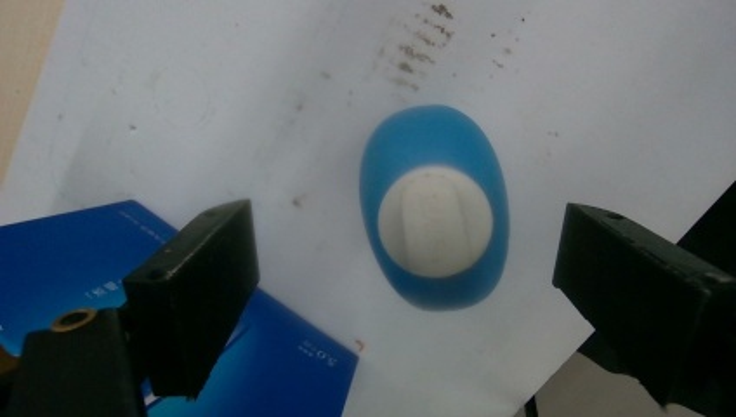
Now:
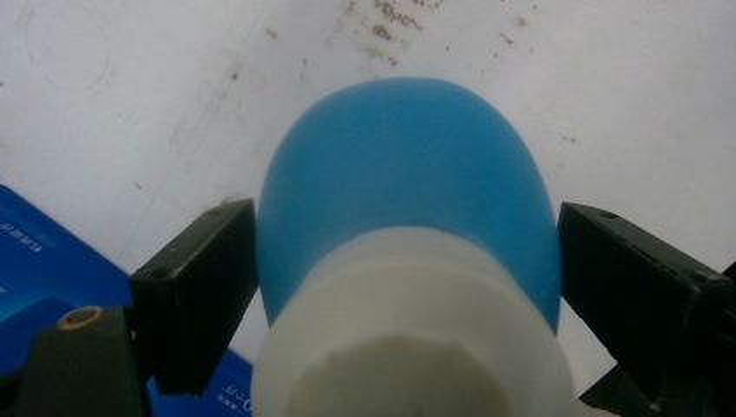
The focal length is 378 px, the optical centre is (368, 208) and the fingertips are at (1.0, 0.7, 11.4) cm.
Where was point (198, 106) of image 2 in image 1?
[273, 131]
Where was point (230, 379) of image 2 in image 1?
[303, 336]
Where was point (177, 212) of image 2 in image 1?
[260, 212]
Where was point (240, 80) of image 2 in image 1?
[303, 110]
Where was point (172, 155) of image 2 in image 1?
[255, 168]
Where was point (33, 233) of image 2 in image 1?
[160, 233]
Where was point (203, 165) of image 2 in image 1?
[278, 175]
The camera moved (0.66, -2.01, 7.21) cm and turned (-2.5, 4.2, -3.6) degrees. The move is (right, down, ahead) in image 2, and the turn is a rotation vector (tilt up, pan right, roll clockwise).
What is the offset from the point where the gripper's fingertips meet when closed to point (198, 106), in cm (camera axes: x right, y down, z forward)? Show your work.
In image 1: (273, 131)
Lens distortion: small
With the camera's turn undone = (273, 131) rotated by (2.5, -4.2, 3.6) degrees = (248, 105)
Parallax in x = 248 - 198 = 50 px
Pixels from centre = 248 - 368 = -120 px
Depth = (focal length · move right - pixels from centre · move ahead) / parallax = (378 · 0.66 - (-120) · 7.21) / 50 = (249.48 - (-865.2)) / 50 = 1114.68 / 50 = 22.3 cm
Right of the camera = (x - centre x) · depth / focal length = (198 - 368) · 22.3 / 378 = -10.0 cm
Down from the camera = (y - centre y) · depth / focal length = (106 - 208) · 22.3 / 378 = -6.0 cm
From the fingertips = (right, down, depth) - fingertips = (-10.0, -6.0, 22.3) - (1.0, 0.7, 11.4) = (-11.0, -6.7, 10.9) cm
Is that point where the fingertips would close? no
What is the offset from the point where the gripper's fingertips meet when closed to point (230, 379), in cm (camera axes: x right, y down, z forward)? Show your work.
In image 1: (303, 336)
Lens distortion: small
With the camera's turn undone = (303, 336) rotated by (2.5, -4.2, 3.6) degrees = (268, 315)
Parallax in y = 315 - 379 = -64 px
Pixels from centre = 315 - 208 = 107 px
Depth = (focal length · move down - pixels from centre · move ahead) / parallax = (378 · (-2.01) - 107 · 7.21) / (-64) = (-759.78 - 771.47) / (-64) = -1531.25 / (-64) = 23.9 cm
Right of the camera = (x - centre x) · depth / focal length = (230 - 368) · 23.9 / 378 = -8.7 cm
Down from the camera = (y - centre y) · depth / focal length = (379 - 208) · 23.9 / 378 = 10.8 cm
From the fingertips = (right, down, depth) - fingertips = (-8.7, 10.8, 23.9) - (1.0, 0.7, 11.4) = (-9.7, 10.1, 12.5) cm
Is that point where the fingertips would close? no
